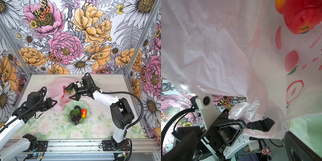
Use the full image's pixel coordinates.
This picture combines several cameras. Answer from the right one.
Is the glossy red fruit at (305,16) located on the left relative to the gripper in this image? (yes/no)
no
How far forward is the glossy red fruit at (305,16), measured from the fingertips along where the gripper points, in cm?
12.1 cm
